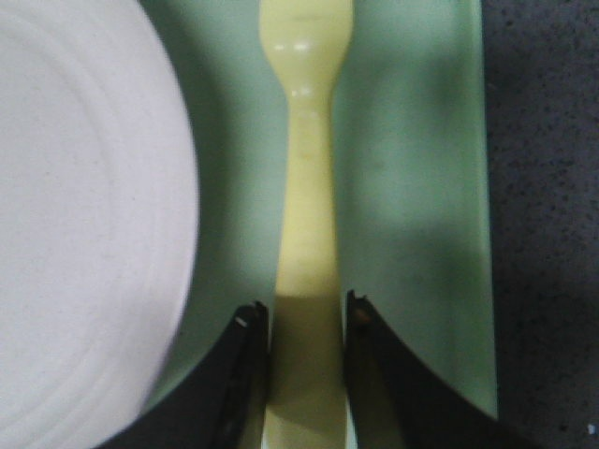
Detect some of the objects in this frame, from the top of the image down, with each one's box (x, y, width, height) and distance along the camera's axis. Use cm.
- white plate: [0, 0, 197, 449]; 16.1 cm
- green tray: [141, 0, 355, 415]; 15.8 cm

